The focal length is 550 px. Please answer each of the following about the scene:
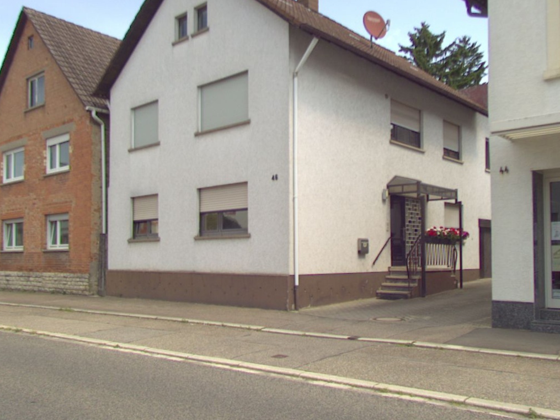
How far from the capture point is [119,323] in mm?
11704

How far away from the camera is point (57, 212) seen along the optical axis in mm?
19358

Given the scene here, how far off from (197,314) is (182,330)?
2.10 metres

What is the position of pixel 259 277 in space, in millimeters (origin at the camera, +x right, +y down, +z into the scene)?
(-489, 1576, 13025)

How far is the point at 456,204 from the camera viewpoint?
19.1 meters

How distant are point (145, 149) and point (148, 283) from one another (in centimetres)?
387

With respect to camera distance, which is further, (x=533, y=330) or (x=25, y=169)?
(x=25, y=169)

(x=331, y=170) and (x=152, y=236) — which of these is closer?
(x=331, y=170)

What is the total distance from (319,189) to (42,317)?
7.41m

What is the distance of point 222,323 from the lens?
431 inches

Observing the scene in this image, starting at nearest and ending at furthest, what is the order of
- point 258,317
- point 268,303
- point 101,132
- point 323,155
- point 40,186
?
point 258,317 → point 268,303 → point 323,155 → point 101,132 → point 40,186

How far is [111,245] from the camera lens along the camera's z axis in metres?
17.6

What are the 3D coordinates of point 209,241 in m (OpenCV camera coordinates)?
(-1.86, 0.81, 14.38)

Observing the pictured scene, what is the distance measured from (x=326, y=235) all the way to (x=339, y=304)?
67.9 inches

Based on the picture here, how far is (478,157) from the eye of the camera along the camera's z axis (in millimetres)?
20758

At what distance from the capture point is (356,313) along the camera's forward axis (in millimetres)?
12361

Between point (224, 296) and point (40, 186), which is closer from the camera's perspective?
point (224, 296)

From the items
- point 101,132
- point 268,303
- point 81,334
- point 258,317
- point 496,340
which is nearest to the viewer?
point 496,340

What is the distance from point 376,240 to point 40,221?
12538 mm

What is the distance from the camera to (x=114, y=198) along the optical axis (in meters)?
17.6

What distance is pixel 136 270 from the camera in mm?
16601

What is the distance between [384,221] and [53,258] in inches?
461

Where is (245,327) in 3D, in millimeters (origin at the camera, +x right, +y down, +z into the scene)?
(-666, 2198, 10465)
